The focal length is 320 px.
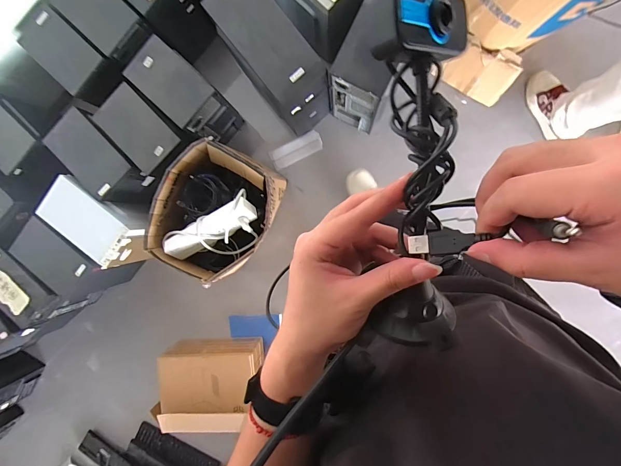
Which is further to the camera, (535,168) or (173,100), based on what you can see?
(173,100)

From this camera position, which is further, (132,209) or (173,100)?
(132,209)

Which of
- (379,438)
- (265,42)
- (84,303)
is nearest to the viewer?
(379,438)

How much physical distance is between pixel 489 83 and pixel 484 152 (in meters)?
0.268

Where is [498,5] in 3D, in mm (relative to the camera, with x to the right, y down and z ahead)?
(604, -730, 1021)

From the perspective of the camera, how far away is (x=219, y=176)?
111.3 centimetres

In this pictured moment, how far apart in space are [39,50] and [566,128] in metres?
1.892

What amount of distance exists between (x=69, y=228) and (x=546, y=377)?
1335 mm

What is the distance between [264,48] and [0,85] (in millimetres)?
1055

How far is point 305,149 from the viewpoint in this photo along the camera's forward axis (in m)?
1.342

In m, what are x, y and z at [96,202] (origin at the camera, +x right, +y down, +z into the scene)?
(-0.735, -0.106, 1.093)

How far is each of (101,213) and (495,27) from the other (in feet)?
4.865

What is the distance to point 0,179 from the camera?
113.5 centimetres

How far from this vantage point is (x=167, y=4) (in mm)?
1101

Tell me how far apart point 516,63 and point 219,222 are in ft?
3.982

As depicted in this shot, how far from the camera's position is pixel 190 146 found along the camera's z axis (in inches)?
41.19

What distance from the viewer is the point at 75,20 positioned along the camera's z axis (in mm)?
1098

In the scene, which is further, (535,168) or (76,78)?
(76,78)

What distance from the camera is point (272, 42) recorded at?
0.981m

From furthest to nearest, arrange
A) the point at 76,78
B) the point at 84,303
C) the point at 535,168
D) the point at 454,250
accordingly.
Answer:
1. the point at 84,303
2. the point at 76,78
3. the point at 454,250
4. the point at 535,168

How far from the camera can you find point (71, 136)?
3.615 ft

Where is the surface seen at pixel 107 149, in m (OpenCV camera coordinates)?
(-0.711, -0.294, 1.115)

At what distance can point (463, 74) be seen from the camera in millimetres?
1259
